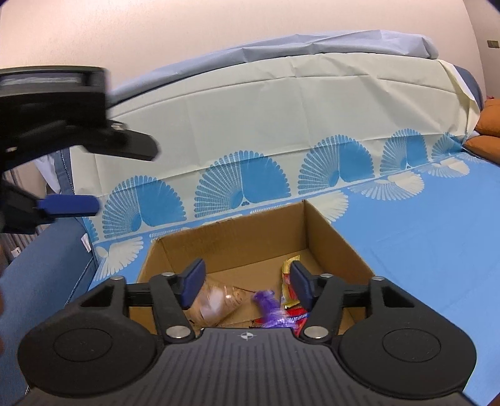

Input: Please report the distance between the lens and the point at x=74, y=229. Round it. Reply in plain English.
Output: Measured from the camera, the point at x=74, y=229 is 0.54 m away.
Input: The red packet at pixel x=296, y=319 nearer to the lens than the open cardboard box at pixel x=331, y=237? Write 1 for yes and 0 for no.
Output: 1
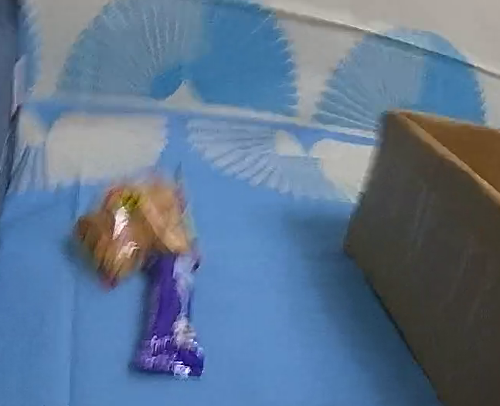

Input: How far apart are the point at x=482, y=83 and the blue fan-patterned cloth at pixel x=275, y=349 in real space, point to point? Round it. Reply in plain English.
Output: The vector from the point at x=482, y=83 to the blue fan-patterned cloth at pixel x=275, y=349 has a length of 0.58 m.
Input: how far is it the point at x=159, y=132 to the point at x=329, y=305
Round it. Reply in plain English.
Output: The actual distance between the point at x=159, y=132 and the point at x=329, y=305 is close to 0.32 m.
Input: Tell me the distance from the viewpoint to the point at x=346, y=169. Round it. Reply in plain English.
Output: The point at x=346, y=169 appears at a camera distance of 0.67 m.
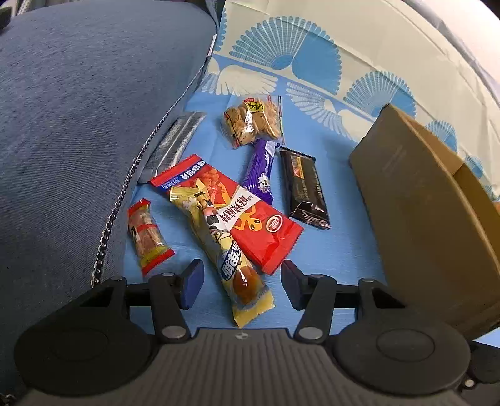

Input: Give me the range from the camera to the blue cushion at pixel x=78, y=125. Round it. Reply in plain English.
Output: The estimated depth of the blue cushion at pixel x=78, y=125 from the camera is 0.08 m.
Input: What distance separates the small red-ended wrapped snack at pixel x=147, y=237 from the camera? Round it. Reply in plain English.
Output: In this image, the depth of the small red-ended wrapped snack at pixel x=147, y=237 is roughly 0.16 m.
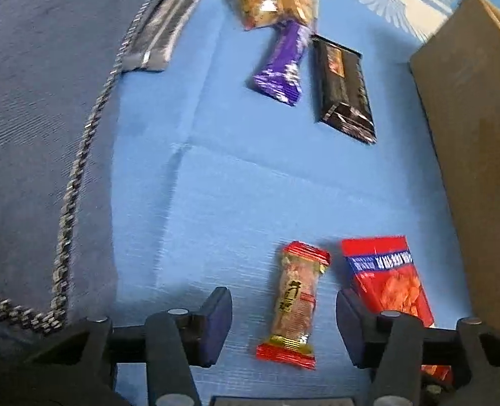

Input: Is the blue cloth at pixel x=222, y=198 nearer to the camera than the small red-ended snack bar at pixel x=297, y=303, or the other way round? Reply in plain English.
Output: Looking at the small red-ended snack bar at pixel x=297, y=303 and the blue cloth at pixel x=222, y=198, what sits nearer the lens is the small red-ended snack bar.
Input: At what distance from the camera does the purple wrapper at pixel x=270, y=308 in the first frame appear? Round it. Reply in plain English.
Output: The purple wrapper at pixel x=270, y=308 in the first frame is at a depth of 0.27 m.
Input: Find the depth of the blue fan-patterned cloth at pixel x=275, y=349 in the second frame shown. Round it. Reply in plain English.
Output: The blue fan-patterned cloth at pixel x=275, y=349 in the second frame shown appears at a camera distance of 0.35 m.
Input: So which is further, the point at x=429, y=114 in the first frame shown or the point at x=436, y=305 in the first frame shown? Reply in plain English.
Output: Comparing how far the point at x=429, y=114 in the first frame shown and the point at x=436, y=305 in the first frame shown are from the camera, the farther is the point at x=429, y=114 in the first frame shown.
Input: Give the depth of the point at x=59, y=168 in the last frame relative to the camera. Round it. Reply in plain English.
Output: The camera is separated from the point at x=59, y=168 in the last frame by 0.13 m.
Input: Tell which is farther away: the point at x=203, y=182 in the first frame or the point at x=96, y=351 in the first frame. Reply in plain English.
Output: From the camera's viewpoint, the farther of the point at x=203, y=182 in the first frame and the point at x=96, y=351 in the first frame is the point at x=203, y=182 in the first frame.
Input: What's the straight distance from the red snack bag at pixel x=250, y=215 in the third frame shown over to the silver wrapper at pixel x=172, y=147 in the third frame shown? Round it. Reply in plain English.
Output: A string stretched from the red snack bag at pixel x=250, y=215 in the third frame shown to the silver wrapper at pixel x=172, y=147 in the third frame shown would measure 0.13 m.
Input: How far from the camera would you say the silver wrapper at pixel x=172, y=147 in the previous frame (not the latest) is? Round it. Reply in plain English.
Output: The distance between the camera and the silver wrapper at pixel x=172, y=147 in the previous frame (not the latest) comes out to 0.25 m.
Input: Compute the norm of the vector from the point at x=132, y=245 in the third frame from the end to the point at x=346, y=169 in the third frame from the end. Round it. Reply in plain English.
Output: The real-world distance between the point at x=132, y=245 in the third frame from the end and the point at x=346, y=169 in the third frame from the end is approximately 0.35 m.
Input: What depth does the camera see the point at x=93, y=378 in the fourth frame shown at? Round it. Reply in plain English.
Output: The camera is separated from the point at x=93, y=378 in the fourth frame shown by 0.07 m.
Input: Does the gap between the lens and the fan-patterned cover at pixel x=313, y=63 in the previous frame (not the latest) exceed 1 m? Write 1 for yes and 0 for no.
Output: 0
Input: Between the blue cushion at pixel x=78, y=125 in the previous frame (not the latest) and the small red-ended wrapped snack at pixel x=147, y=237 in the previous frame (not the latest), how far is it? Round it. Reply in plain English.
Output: Between the small red-ended wrapped snack at pixel x=147, y=237 in the previous frame (not the latest) and the blue cushion at pixel x=78, y=125 in the previous frame (not the latest), the distance is 0.10 m.
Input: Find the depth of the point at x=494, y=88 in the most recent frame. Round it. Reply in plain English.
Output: Looking through the camera, the point at x=494, y=88 in the most recent frame is about 0.26 m away.
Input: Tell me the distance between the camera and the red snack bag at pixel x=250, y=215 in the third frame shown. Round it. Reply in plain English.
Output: The depth of the red snack bag at pixel x=250, y=215 in the third frame shown is 0.21 m.
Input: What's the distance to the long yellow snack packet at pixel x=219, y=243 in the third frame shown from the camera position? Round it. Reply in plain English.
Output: The long yellow snack packet at pixel x=219, y=243 in the third frame shown appears at a camera distance of 0.17 m.
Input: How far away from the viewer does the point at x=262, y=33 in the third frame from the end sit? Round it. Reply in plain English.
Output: Measured from the camera, the point at x=262, y=33 in the third frame from the end is 0.66 m away.
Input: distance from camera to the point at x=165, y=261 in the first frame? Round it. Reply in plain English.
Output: From where the picture was taken, the point at x=165, y=261 in the first frame is about 0.40 m away.
